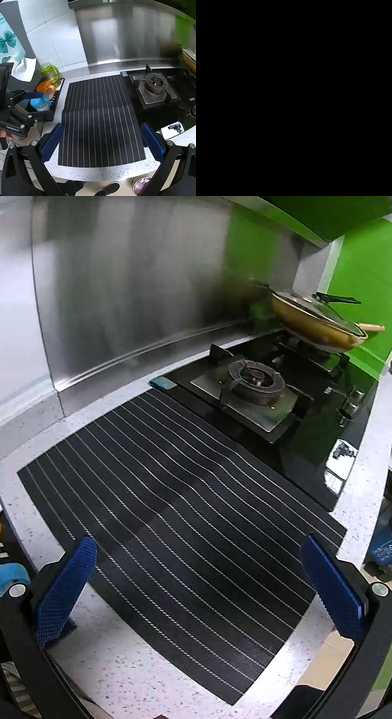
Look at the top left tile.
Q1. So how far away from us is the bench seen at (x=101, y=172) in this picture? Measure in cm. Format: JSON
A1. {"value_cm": 22.0}

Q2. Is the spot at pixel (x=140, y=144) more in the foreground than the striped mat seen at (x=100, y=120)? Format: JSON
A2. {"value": true}

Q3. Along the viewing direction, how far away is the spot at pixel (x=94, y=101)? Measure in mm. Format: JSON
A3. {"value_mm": 408}

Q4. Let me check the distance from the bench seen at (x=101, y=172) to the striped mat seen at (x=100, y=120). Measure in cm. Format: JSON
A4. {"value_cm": 18.8}

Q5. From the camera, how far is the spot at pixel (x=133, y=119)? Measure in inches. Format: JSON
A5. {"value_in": 12.5}

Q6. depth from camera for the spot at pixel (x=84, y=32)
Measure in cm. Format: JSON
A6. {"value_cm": 36.6}

